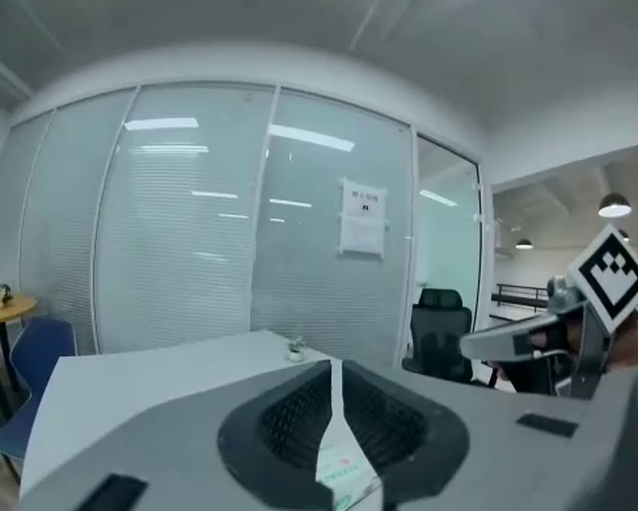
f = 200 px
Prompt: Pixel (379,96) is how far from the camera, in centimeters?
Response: about 144.8 centimeters

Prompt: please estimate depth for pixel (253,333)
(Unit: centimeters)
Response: about 109.3 centimeters

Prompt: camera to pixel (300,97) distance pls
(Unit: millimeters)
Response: about 1299 millimeters

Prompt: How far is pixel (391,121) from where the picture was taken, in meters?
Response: about 1.464 meters

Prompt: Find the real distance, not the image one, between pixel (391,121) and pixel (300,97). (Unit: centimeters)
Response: about 78.4 centimeters

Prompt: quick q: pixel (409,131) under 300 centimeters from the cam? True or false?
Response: true

